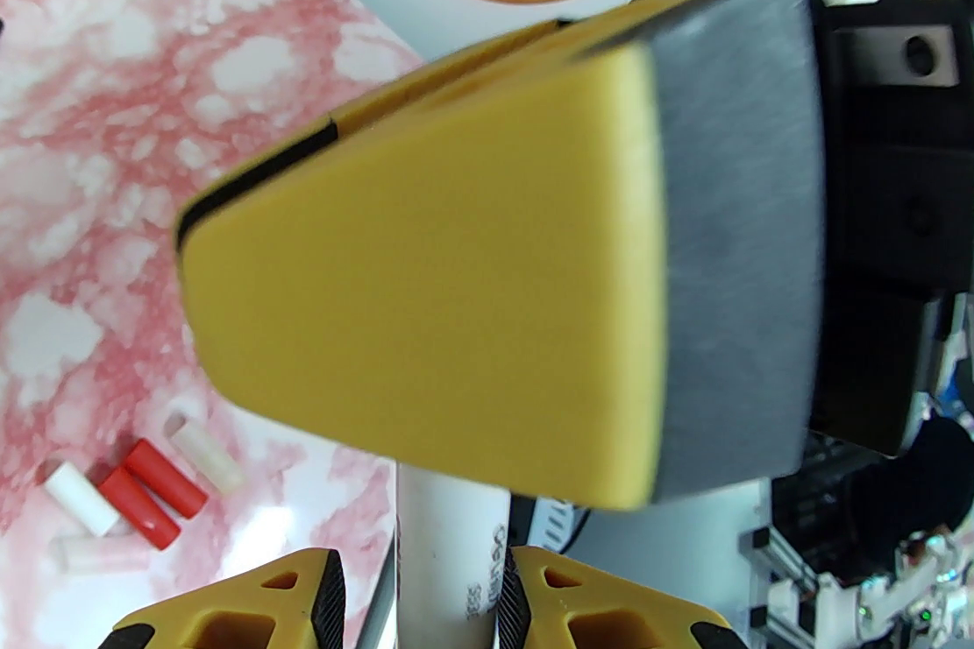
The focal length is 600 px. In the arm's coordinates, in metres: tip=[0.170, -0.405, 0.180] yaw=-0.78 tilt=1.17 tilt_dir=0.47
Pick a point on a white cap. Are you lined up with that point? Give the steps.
White cap: at (67, 484)
Spot straight below the gripper: (387, 553)
Offset right in the picture ≈ -0.038 m
Offset up in the picture ≈ 0.028 m
Picture right, in the arm's axes = (cos(yaw), sin(yaw)) = (cos(-0.78), sin(-0.78)) = (0.711, -0.703)
Picture up, in the arm's axes = (-sin(yaw), cos(yaw)) = (0.703, 0.711)
Move = offset right × picture right + offset up × picture up = -0.038 × (0.711, -0.703) + 0.028 × (0.703, 0.711) = (-0.007, 0.047) m
Goal = tip + move = (0.170, -0.405) + (-0.007, 0.047) = (0.163, -0.358) m
Length of the move = √((-0.007)² + 0.047²) = 0.048 m
Lined up (within 0.02 m)? 0.048 ≥ 0.02, so no
